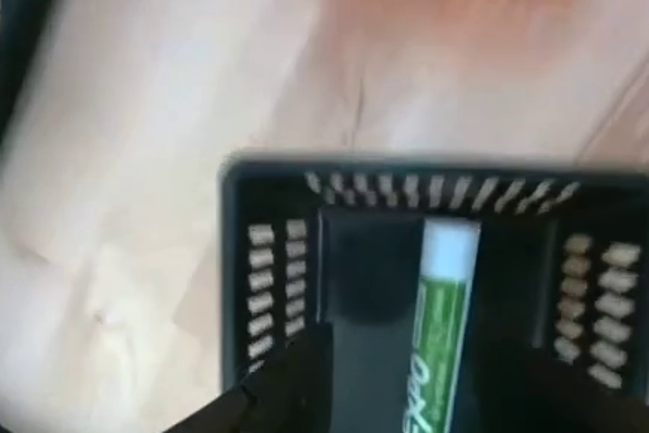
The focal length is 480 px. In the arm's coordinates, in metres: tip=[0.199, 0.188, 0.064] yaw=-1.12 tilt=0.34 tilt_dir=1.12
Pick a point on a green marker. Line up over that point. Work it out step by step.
Green marker: at (450, 244)
Going straight down, the gripper lands at: (424, 312)
Offset right in the image ≈ 0.008 m
Offset up in the image ≈ 0.022 m
Image right, in the arm's axes = (cos(yaw), sin(yaw)) = (cos(-1.12), sin(-1.12)) = (0.436, -0.900)
Image up, in the arm's axes = (-sin(yaw), cos(yaw)) = (0.900, 0.436)
Move = offset right · image right + offset up · image up = 0.008 · (0.436, -0.900) + 0.022 · (0.900, 0.436) = (0.023, 0.002) m
New position = tip + move = (0.199, 0.188) + (0.023, 0.002) = (0.222, 0.190) m
Length of the move = √(0.023² + 0.002²) = 0.023 m
Lined up already (within 0.02 m)? 0.023 ≥ 0.02, so no
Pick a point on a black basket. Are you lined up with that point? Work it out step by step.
Black basket: at (323, 216)
Going straight down, the gripper lands at: (424, 312)
Offset right in the image ≈ -0.038 m
Offset up in the image ≈ 0.031 m
Image right, in the arm's axes = (cos(yaw), sin(yaw)) = (cos(-1.12), sin(-1.12)) = (0.436, -0.900)
Image up, in the arm's axes = (-sin(yaw), cos(yaw)) = (0.900, 0.436)
Move = offset right · image right + offset up · image up = -0.038 · (0.436, -0.900) + 0.031 · (0.900, 0.436) = (0.011, 0.048) m
New position = tip + move = (0.199, 0.188) + (0.011, 0.048) = (0.210, 0.236) m
Length of the move = √(0.011² + 0.048²) = 0.049 m
Lined up (within 0.02 m)? 0.049 ≥ 0.02, so no
